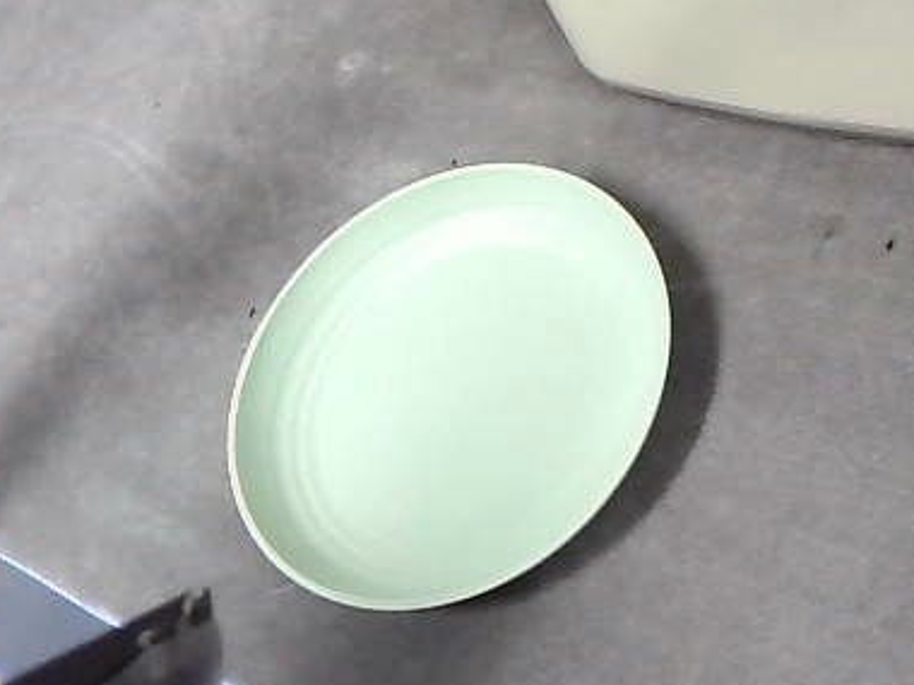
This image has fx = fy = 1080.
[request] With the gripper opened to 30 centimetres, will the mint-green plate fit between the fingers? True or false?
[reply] True
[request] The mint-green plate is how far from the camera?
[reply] Approximately 45.5 centimetres
